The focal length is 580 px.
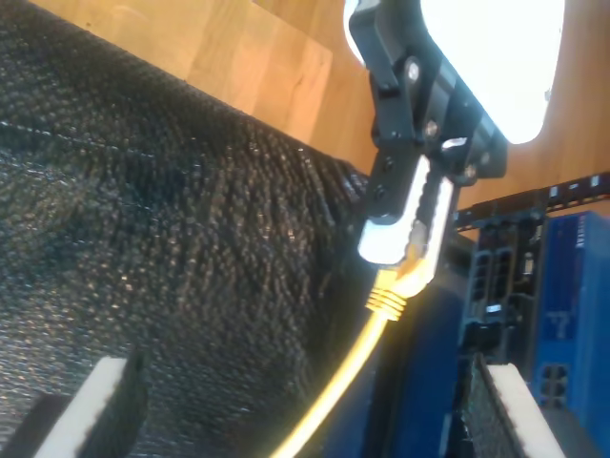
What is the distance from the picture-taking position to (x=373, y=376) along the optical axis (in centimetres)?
70.6

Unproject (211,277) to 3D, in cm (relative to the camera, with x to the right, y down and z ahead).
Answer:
(-9.8, 4.8, 56.2)

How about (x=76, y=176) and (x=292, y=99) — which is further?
(x=292, y=99)

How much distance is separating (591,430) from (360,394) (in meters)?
0.268

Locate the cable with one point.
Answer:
(353, 366)

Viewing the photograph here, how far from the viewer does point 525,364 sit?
1.748ft

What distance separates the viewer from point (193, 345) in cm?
54.8

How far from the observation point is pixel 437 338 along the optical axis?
28.26 inches

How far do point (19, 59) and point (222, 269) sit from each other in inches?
9.91

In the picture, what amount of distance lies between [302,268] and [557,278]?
24.8 centimetres

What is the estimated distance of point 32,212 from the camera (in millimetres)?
485

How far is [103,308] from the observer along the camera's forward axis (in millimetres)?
509

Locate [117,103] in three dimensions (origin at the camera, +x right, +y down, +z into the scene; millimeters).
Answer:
(-175, -112, 526)

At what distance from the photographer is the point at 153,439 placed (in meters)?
0.521

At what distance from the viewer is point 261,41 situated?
73.8cm

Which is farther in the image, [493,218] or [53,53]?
[493,218]

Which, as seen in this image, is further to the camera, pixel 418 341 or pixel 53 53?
pixel 418 341

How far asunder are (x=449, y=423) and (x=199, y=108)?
0.395m
